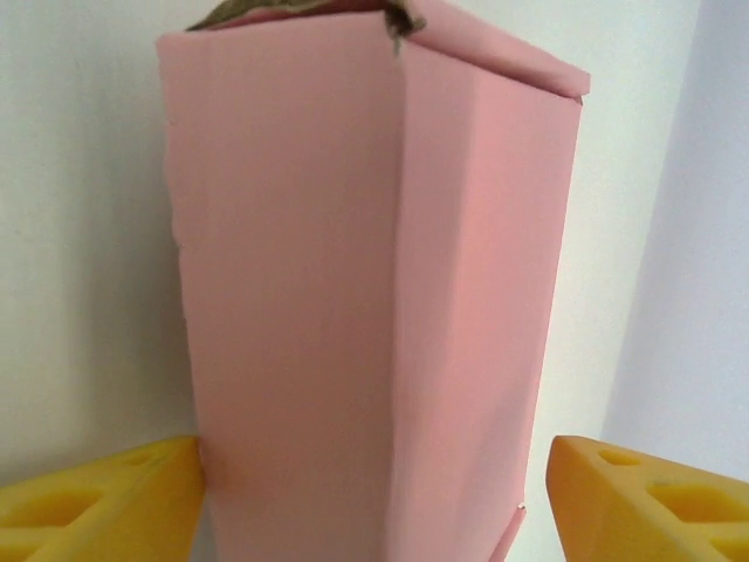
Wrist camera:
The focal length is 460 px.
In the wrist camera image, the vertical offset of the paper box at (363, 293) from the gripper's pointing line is 45 mm up.
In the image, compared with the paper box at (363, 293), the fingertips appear lower.
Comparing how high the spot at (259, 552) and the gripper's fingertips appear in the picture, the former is lower.
